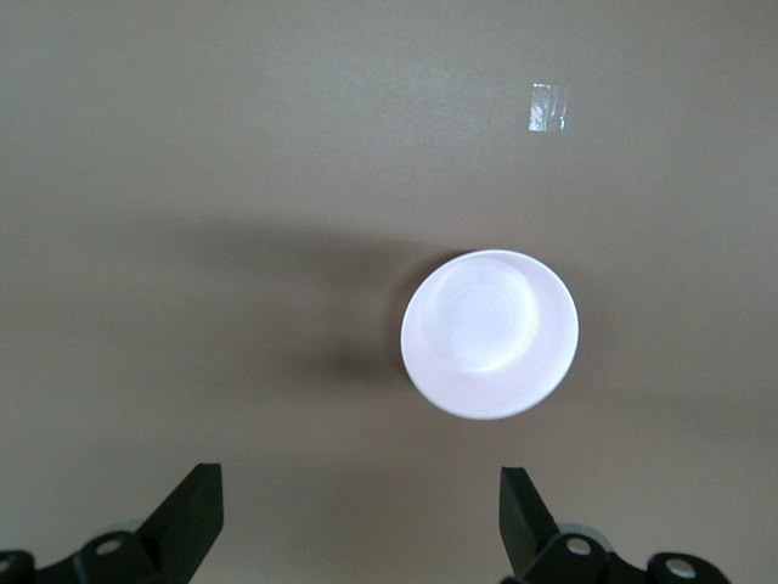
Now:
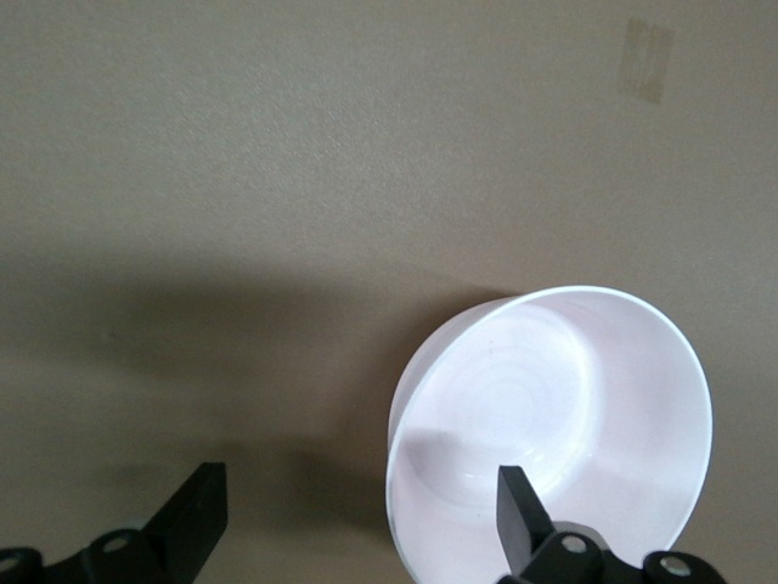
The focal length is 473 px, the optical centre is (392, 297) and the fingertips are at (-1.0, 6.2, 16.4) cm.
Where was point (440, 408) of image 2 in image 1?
[441, 313]
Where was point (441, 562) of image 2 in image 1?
[437, 385]
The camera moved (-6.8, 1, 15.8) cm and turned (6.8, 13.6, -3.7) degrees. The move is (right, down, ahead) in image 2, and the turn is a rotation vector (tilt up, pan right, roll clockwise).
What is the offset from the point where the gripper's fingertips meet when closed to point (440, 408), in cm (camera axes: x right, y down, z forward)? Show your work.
In image 1: (441, 313)
Lens distortion: small
Corrected for the turn = (441, 313) rotated by (-6.8, -13.6, 3.7) degrees = (325, 370)
Parallax in x = 325 - 440 = -115 px
Pixels from centre = 325 - 392 = -67 px
Depth = (focal length * move right - pixels from centre * move ahead) / parallax = (473 * (-6.8) - (-67) * 15.8) / (-115) = (-3216.4 - (-1058.6)) / (-115) = -2157.8 / (-115) = 18.8 cm
Right of the camera = (x - centre x) * depth / focal length = (440 - 392) * 18.8 / 473 = 1.9 cm
Down from the camera = (y - centre y) * depth / focal length = (408 - 297) * 18.8 / 473 = 4.4 cm
Offset = (right, down, depth) - fingertips = (1.9, 4.4, 18.8) - (-1.0, 6.2, 16.4) = (2.9, -1.8, 2.4) cm
Would closing now pinch that exact spot? no
